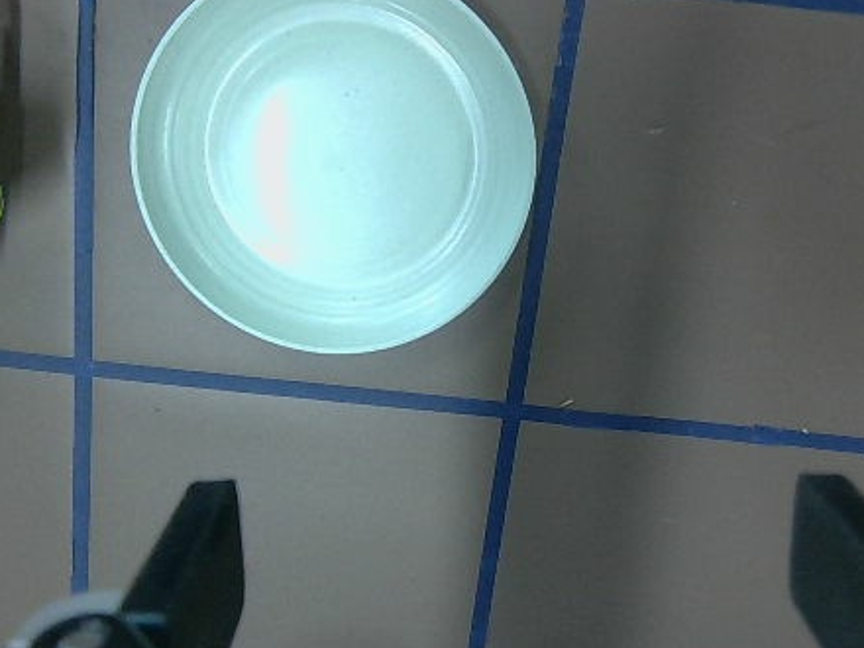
Q1. What is the current distance between the fingertips and the plate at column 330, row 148, in inches? Round it.
A1. 13in

